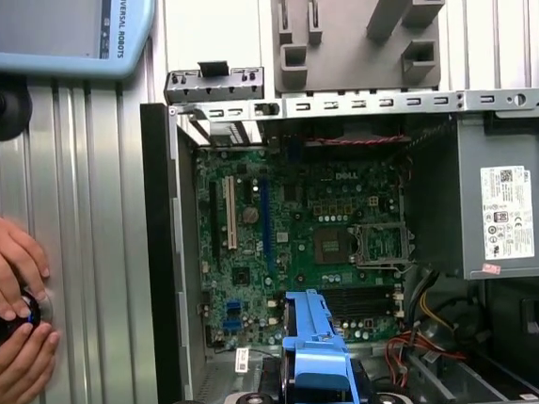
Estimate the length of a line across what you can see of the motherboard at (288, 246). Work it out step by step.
True size ≈ 24.5 cm
Edges: (200, 249), (407, 243)
Size in the image = √((407 − 200)² + (249 − 243)²) = 207 px
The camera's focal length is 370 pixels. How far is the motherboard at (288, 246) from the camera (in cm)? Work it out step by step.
Depth = focal length × true size / size in the image = 370 × 24.5 / 207 = 43.8 cm
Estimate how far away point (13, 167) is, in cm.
46.3
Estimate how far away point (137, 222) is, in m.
0.468
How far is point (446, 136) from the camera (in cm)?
33.2
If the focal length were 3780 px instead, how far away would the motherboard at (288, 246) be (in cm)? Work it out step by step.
Depth = focal length × true size / size in the image = 3780 × 24.5 / 207 = 447.4 cm
